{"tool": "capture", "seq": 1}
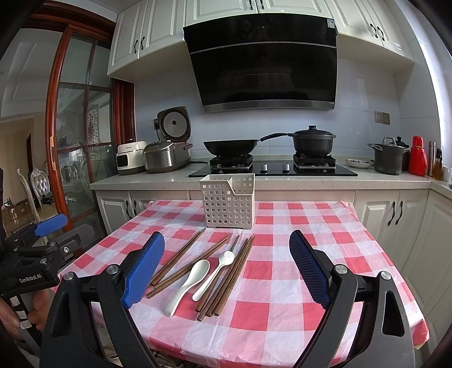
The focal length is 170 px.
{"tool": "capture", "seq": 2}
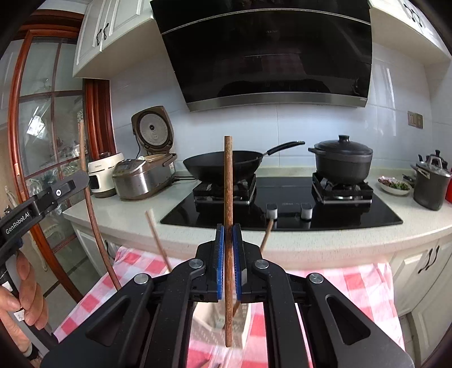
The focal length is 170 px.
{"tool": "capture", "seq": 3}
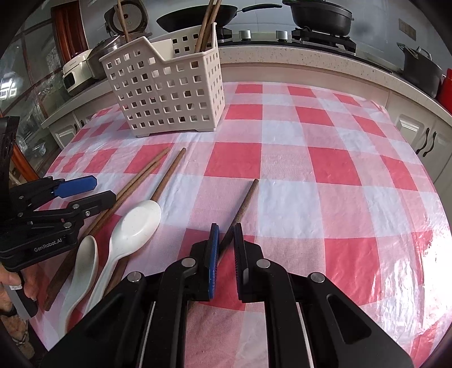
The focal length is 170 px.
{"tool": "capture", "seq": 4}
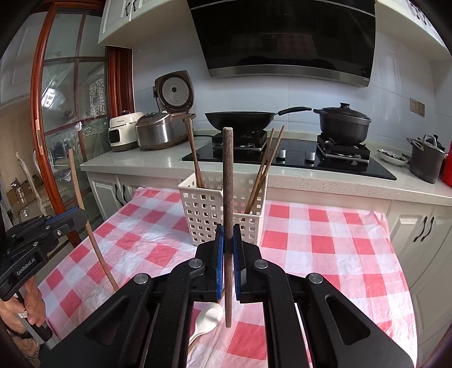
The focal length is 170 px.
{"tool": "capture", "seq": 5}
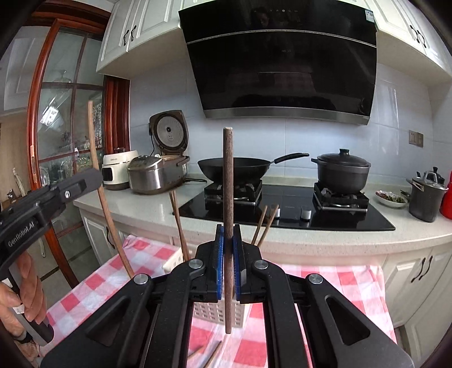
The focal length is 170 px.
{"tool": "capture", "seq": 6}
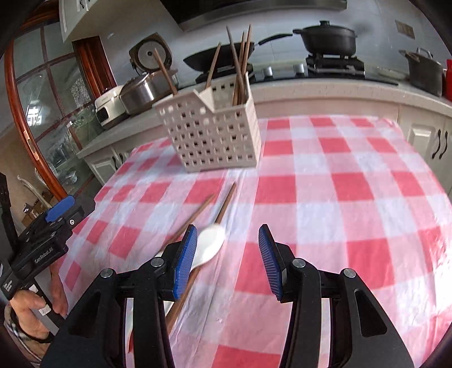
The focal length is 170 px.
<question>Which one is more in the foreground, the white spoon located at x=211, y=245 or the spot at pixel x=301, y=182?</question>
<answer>The white spoon located at x=211, y=245 is closer.</answer>
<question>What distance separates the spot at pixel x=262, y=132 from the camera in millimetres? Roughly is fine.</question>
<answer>The camera is 385 mm from the spot at pixel x=262, y=132.</answer>
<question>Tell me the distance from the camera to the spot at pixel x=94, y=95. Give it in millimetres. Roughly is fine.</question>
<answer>The camera is 921 mm from the spot at pixel x=94, y=95.</answer>
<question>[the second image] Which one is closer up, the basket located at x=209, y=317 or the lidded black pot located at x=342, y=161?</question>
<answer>The basket, by the look of it.</answer>
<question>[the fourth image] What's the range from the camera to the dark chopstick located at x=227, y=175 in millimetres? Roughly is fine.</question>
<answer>Estimated at 100 mm.</answer>
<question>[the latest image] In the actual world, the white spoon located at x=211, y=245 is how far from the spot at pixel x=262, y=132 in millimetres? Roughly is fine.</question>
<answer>approx 296 mm</answer>
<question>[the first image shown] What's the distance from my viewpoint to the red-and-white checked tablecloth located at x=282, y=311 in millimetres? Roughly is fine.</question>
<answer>I'd say 217 mm.</answer>
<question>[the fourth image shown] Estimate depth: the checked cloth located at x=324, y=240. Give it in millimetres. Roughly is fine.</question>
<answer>Its depth is about 343 mm.</answer>
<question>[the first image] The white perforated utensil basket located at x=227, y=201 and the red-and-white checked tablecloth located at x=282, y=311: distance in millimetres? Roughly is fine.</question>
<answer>318 mm or so.</answer>
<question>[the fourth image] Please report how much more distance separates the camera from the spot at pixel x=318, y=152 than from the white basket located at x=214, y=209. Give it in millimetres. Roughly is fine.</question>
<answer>I'd say 345 mm.</answer>
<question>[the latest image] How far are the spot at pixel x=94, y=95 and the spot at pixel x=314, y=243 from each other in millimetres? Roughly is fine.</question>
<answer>~1560 mm</answer>
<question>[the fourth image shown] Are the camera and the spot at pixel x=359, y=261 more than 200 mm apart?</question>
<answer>Yes.</answer>
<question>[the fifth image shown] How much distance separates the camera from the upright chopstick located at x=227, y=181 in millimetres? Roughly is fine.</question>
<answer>Close to 101 mm.</answer>
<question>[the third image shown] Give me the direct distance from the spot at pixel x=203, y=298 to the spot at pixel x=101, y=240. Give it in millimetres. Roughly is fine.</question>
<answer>Around 139 mm.</answer>
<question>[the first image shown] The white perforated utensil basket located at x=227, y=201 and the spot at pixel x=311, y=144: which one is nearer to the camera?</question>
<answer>That's the white perforated utensil basket located at x=227, y=201.</answer>
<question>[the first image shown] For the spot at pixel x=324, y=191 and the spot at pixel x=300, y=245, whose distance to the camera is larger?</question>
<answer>That's the spot at pixel x=324, y=191.</answer>
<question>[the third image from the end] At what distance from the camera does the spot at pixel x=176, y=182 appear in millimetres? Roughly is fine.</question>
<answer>Roughly 604 mm.</answer>
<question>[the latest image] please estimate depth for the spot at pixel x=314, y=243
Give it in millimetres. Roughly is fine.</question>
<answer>Approximately 161 mm.</answer>
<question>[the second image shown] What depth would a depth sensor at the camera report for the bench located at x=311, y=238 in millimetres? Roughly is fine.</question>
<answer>It's 384 mm away.</answer>
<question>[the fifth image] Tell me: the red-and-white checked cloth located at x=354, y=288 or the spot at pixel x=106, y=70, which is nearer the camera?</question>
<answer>The red-and-white checked cloth located at x=354, y=288 is closer.</answer>
